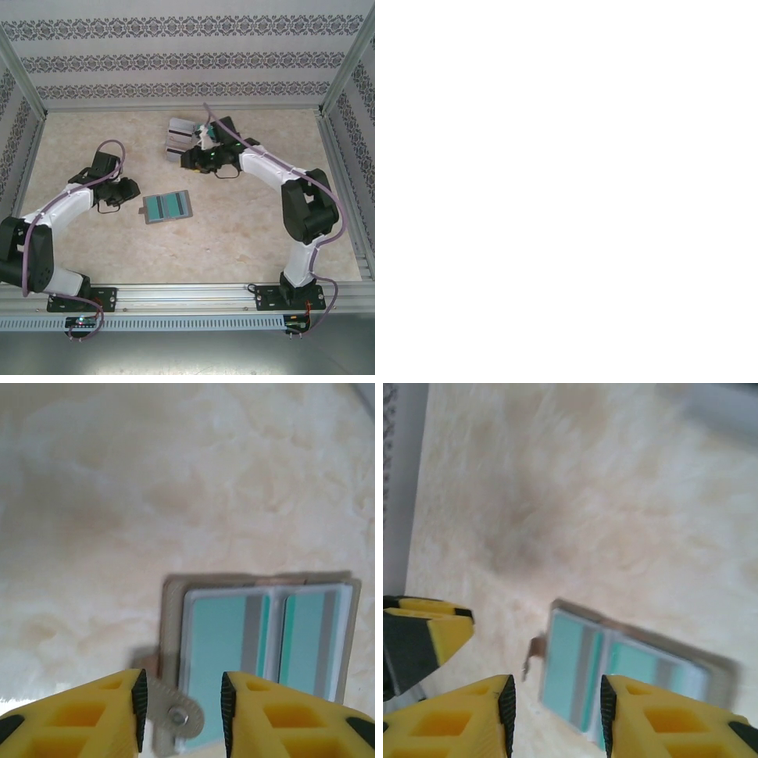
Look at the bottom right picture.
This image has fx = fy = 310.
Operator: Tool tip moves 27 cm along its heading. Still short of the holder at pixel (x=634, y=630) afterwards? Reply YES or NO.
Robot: NO
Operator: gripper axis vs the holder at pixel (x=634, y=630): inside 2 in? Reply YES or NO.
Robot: NO
